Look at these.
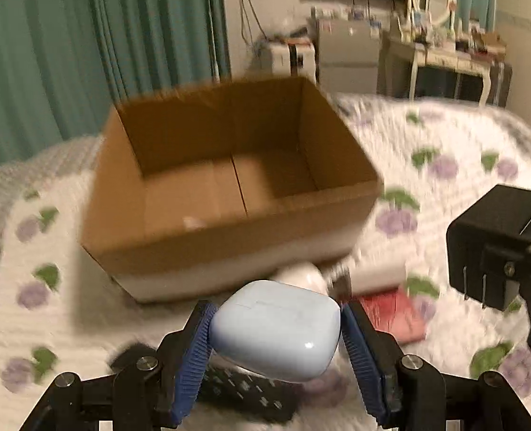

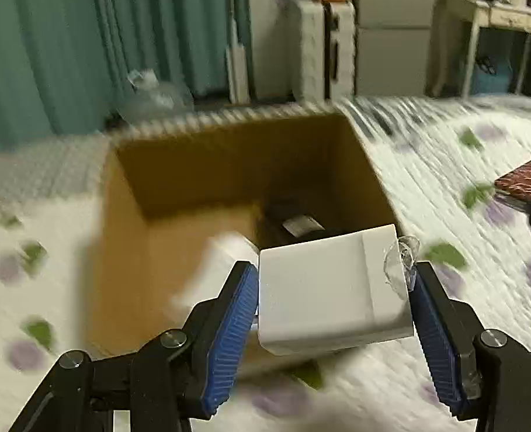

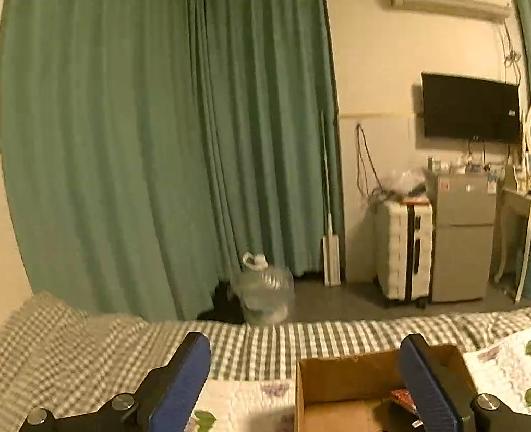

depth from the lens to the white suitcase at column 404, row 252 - 167.8 cm
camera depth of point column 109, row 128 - 121.7 cm
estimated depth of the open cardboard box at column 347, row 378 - 37.2 cm
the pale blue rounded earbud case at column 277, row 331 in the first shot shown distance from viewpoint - 9.5 cm
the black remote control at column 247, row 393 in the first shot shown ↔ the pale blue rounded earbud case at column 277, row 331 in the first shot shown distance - 11.1 cm
